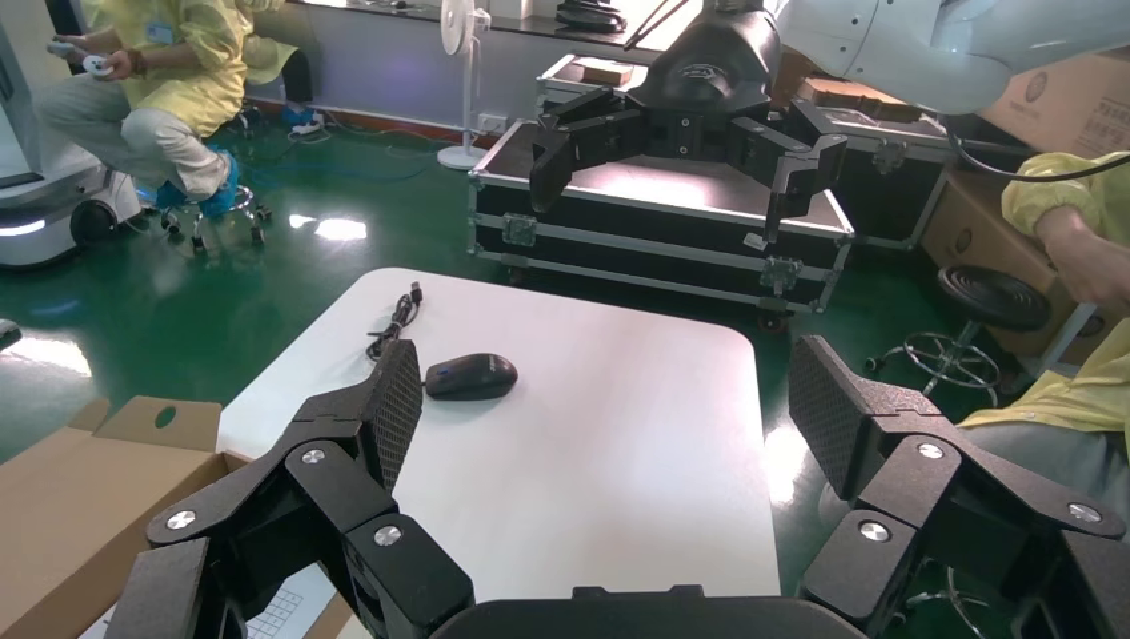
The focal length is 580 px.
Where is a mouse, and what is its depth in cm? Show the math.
Location: (472, 378)
Edges: (471, 356), (471, 400)
Apparent size = 400 − 356 = 44 px
True size ≈ 4.9 cm
Depth = focal length × true size ÷ apparent size = 580 × 4.9 ÷ 44 = 64.6 cm
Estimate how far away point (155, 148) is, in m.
1.683
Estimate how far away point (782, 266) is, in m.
1.756
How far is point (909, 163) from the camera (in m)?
2.132
